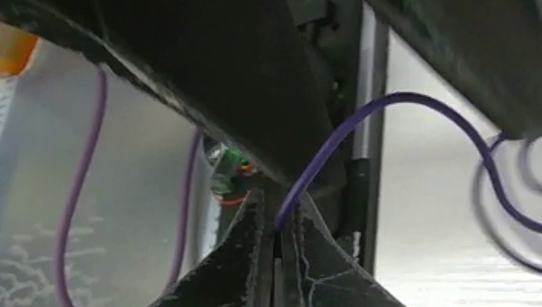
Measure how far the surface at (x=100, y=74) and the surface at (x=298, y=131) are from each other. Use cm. Roughly 52.5 cm.
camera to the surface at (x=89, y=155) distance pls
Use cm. Roughly 61.2 cm.
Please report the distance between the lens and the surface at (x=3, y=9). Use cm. Roughly 13.3 cm.
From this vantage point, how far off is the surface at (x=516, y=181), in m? Roughly 0.349 m.
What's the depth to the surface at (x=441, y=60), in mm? Roughly 101 mm.
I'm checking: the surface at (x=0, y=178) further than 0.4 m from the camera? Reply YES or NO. YES.
